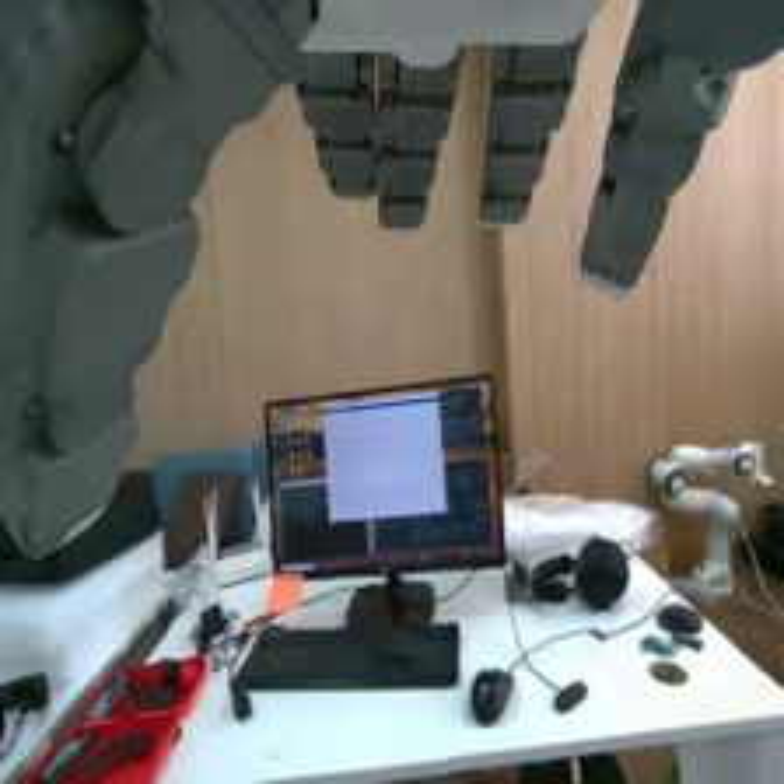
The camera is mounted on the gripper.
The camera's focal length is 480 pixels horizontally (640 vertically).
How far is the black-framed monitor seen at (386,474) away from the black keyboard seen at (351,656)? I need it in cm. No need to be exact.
30 cm.

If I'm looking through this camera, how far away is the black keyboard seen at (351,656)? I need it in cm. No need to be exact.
95 cm.

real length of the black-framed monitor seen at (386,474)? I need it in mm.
525 mm.

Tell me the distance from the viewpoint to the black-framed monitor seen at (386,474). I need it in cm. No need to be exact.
109 cm.

